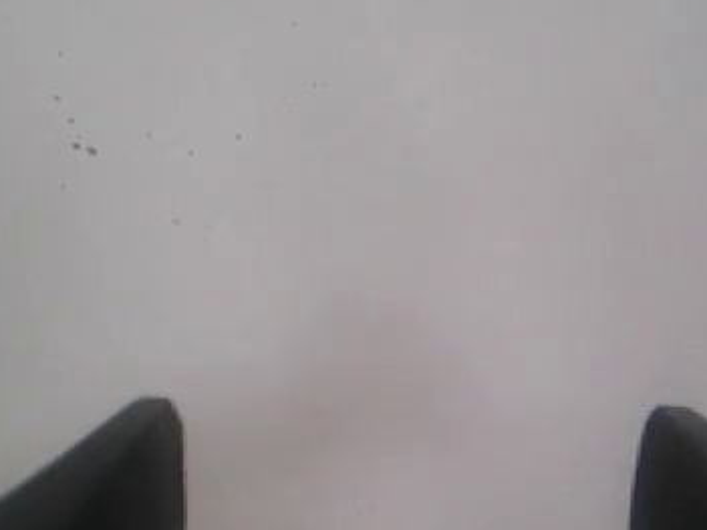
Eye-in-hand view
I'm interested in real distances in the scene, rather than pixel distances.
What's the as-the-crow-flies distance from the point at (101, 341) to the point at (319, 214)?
I'd say 6.8 in.
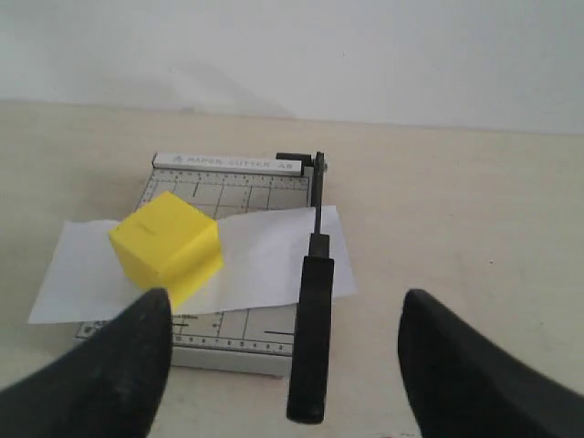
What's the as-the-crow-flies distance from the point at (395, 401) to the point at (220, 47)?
I'd say 17.1 in.
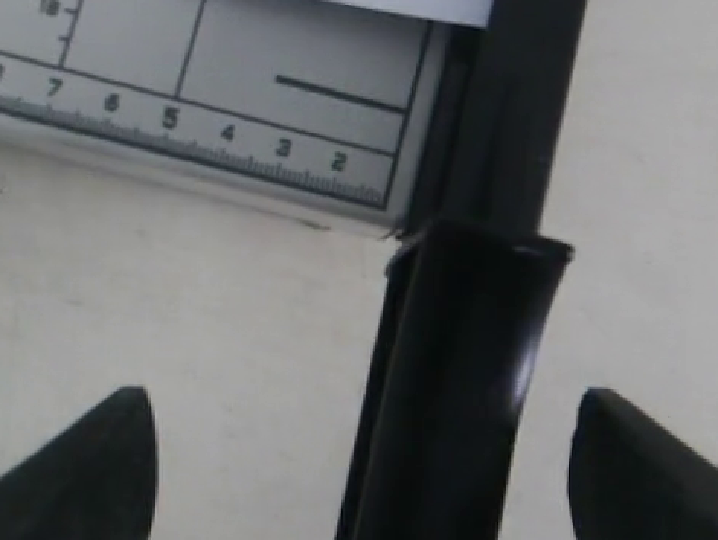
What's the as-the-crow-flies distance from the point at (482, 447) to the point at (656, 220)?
I'd say 4.0 in.
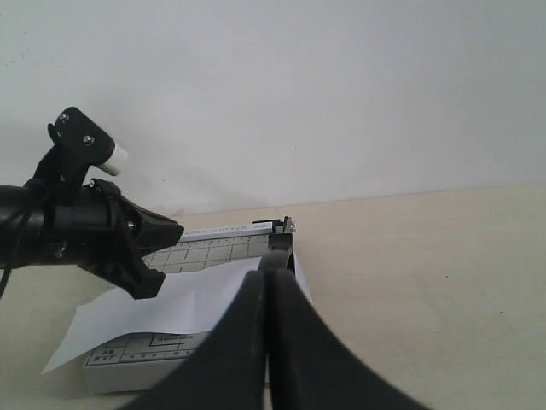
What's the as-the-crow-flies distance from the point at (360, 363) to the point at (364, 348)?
I'd say 14.1 in.
